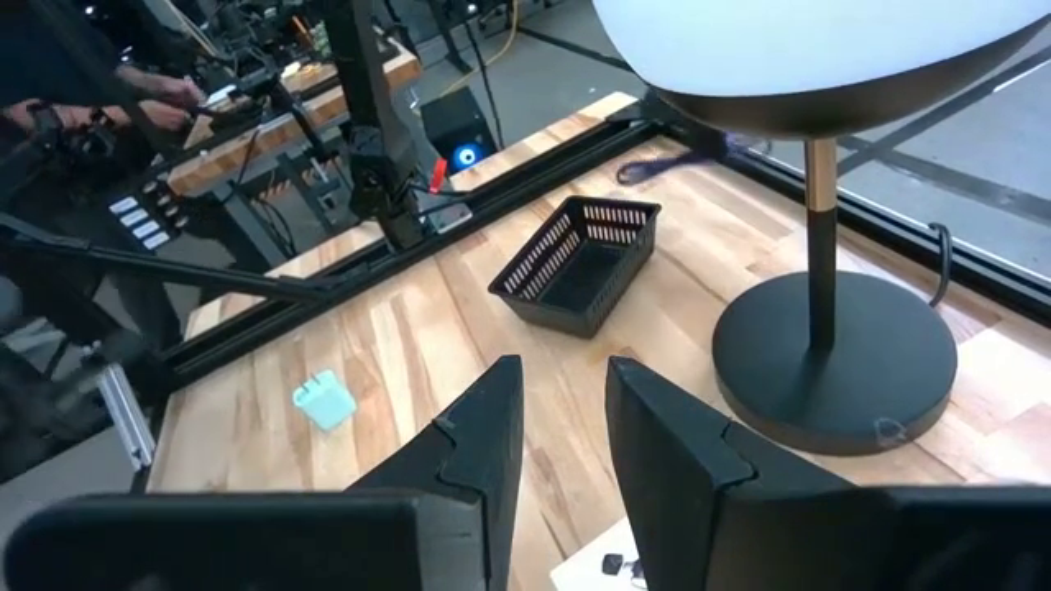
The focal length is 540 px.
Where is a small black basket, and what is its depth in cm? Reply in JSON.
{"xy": [567, 276], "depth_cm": 56.5}
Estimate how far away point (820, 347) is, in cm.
37.0
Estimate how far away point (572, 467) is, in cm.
40.3
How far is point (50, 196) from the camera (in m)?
1.416
